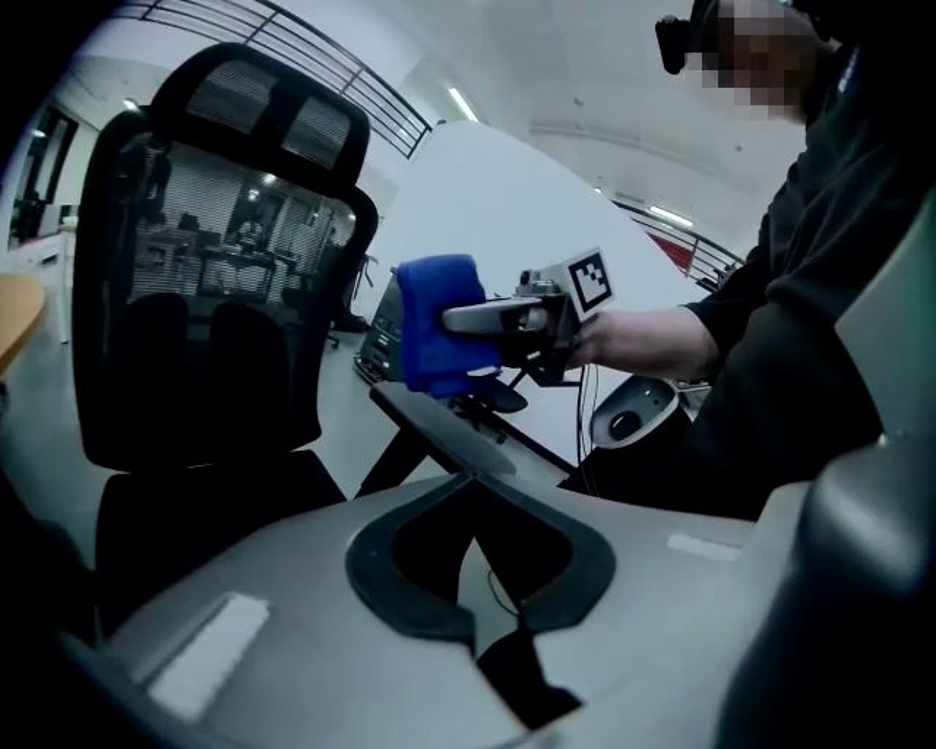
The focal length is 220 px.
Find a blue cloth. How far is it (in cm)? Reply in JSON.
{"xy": [440, 360], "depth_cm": 21.1}
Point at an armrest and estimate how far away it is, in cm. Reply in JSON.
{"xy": [446, 438], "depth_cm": 27.3}
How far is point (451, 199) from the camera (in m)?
2.37
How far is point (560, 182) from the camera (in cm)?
177.5
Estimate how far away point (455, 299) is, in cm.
20.8
